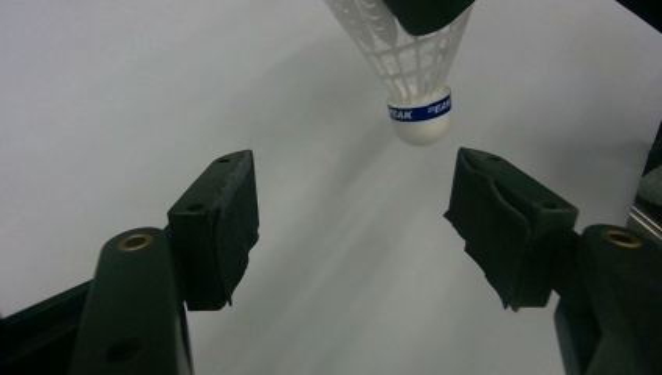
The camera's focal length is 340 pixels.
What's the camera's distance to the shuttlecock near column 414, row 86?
Somewhere near 0.123m.
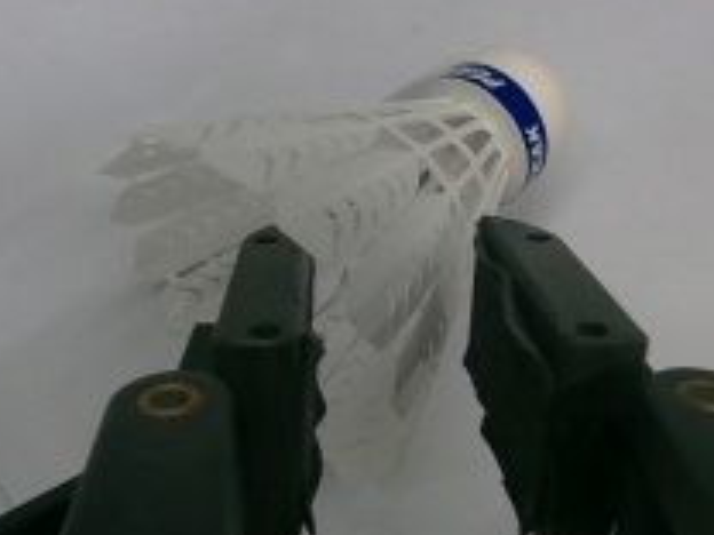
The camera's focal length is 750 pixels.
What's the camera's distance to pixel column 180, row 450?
Somewhere near 0.067m.
